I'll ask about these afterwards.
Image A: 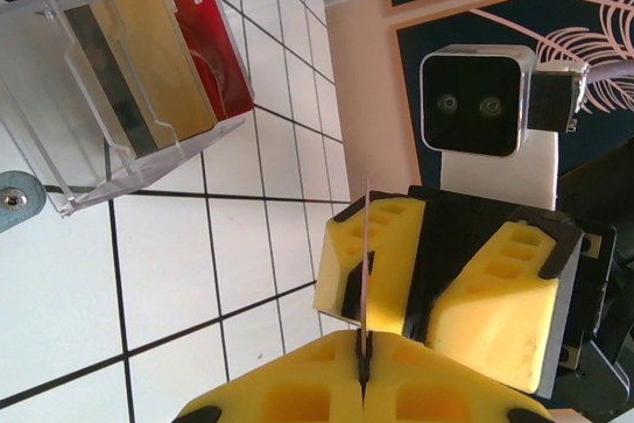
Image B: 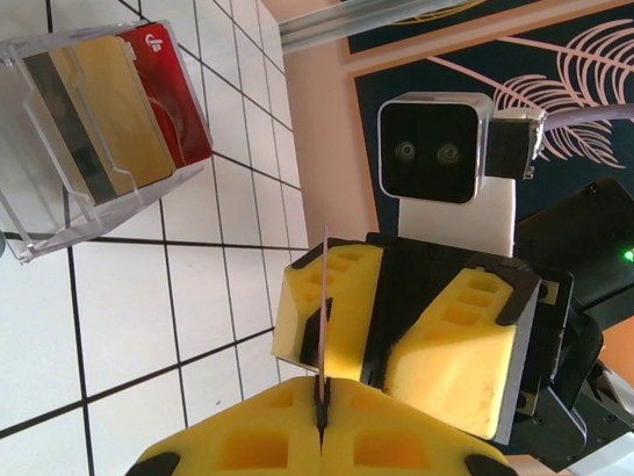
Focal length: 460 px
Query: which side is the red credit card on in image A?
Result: Left
